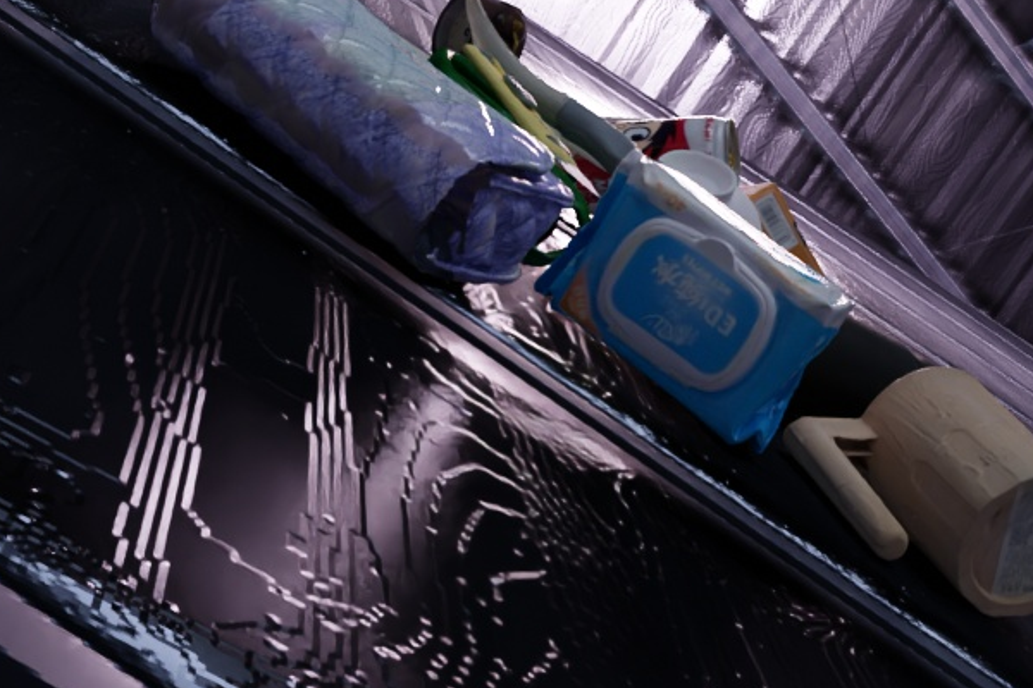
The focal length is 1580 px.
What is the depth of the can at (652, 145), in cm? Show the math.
Endpoints: (574, 161), (738, 134)
Actual span ≈ 11.0 cm
Span in pixels = √((738 - 574)² + (161 - 134)²) = 166 px
Distance from the camera = focal length · actual span / span in pixels = 1580 · 11.0 / 166 = 104.7 cm
